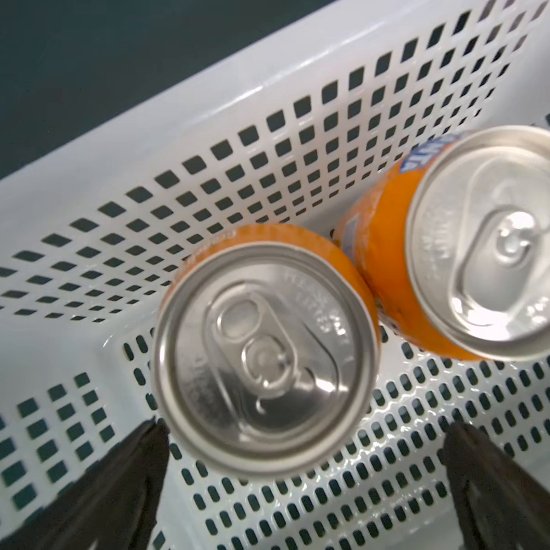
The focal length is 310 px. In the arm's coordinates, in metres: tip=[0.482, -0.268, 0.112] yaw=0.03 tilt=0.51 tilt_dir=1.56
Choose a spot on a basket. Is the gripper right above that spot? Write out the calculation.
Basket: pixel (300, 95)
Going straight down, the gripper lands at: (302, 362)
Error right in the image ~ -0.002 m
Error up in the image ~ 0.100 m
Image right, in the arm's axes = (cos(yaw), sin(yaw)) = (cos(0.03), sin(0.03)) = (1.000, 0.030)
Image up, in the arm's axes = (-sin(yaw), cos(yaw)) = (-0.030, 1.000)
Move = error right * image right + error up * image up = -0.002 * (1.000, 0.030) + 0.100 * (-0.030, 1.000) = (-0.005, 0.100) m
Goal = tip + move = (0.482, -0.268) + (-0.005, 0.100) = (0.477, -0.168) m
Length of the move = sqrt((-0.005)**2 + 0.100**2) = 0.100 m
Lined up (within 0.02 m)? 0.100 >= 0.02, so no
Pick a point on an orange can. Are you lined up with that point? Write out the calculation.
Orange can: pixel (266, 356)
Going straight down, the gripper lands at: (302, 362)
Error right in the image ~ -0.010 m
Error up in the image ~ 0.029 m
Image right, in the arm's axes = (cos(yaw), sin(yaw)) = (cos(0.03), sin(0.03)) = (1.000, 0.030)
Image up, in the arm's axes = (-sin(yaw), cos(yaw)) = (-0.030, 1.000)
Move = error right * image right + error up * image up = -0.010 * (1.000, 0.030) + 0.029 * (-0.030, 1.000) = (-0.011, 0.029) m
Goal = tip + move = (0.482, -0.268) + (-0.011, 0.029) = (0.471, -0.239) m
Length of the move = sqrt((-0.011)**2 + 0.029**2) = 0.031 m
Lined up (within 0.02 m)? 0.031 >= 0.02, so no
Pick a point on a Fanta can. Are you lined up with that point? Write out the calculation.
Fanta can: pixel (509, 232)
Going straight down, the gripper lands at: (302, 362)
Error right in the image ~ 0.047 m
Error up in the image ~ 0.057 m
Image right, in the arm's axes = (cos(yaw), sin(yaw)) = (cos(0.03), sin(0.03)) = (1.000, 0.030)
Image up, in the arm's axes = (-sin(yaw), cos(yaw)) = (-0.030, 1.000)
Move = error right * image right + error up * image up = 0.047 * (1.000, 0.030) + 0.057 * (-0.030, 1.000) = (0.045, 0.058) m
Goal = tip + move = (0.482, -0.268) + (0.045, 0.058) = (0.527, -0.210) m
Length of the move = sqrt(0.045**2 + 0.058**2) = 0.073 m
Lined up (within 0.02 m)? 0.073 >= 0.02, so no
